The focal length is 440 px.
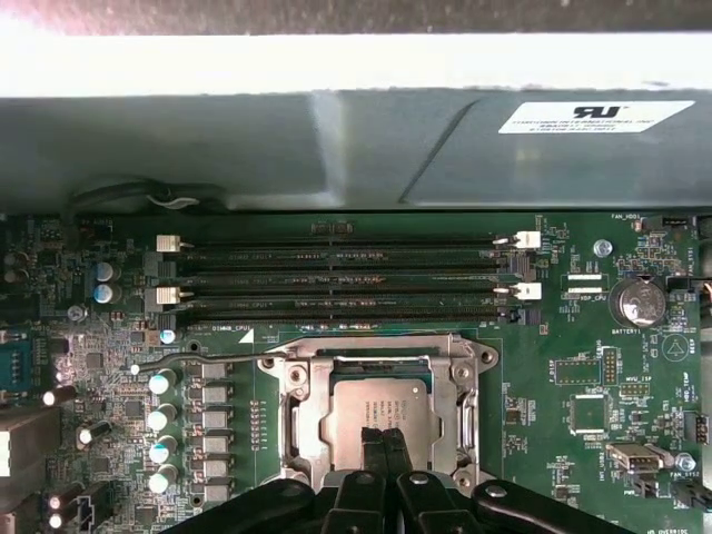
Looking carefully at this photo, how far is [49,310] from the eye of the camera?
0.616 feet

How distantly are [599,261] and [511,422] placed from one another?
80mm

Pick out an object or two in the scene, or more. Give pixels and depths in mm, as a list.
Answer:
- coin battery [644, 302]: 186 mm
- green motherboard [556, 379]: 191 mm
- cpu cover [317, 415]: 181 mm

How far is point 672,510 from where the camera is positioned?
0.19m

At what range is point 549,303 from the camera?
192 millimetres

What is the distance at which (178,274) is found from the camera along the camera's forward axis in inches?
6.86

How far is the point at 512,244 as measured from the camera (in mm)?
178

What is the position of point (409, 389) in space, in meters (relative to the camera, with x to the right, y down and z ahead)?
(0.022, 0.048, 0.181)

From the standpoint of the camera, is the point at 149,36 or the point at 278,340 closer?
the point at 149,36

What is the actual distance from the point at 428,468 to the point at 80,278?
0.553ft

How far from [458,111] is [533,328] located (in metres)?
0.14

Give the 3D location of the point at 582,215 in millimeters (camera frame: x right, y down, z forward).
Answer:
(99, -25, 192)

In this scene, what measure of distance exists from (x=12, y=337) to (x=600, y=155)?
22.7 cm

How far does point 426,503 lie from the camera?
9.7cm

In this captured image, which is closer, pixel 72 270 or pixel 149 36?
pixel 149 36

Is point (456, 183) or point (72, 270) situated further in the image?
point (72, 270)

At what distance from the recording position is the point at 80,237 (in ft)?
0.61

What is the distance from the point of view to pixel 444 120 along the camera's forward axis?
8.5 centimetres
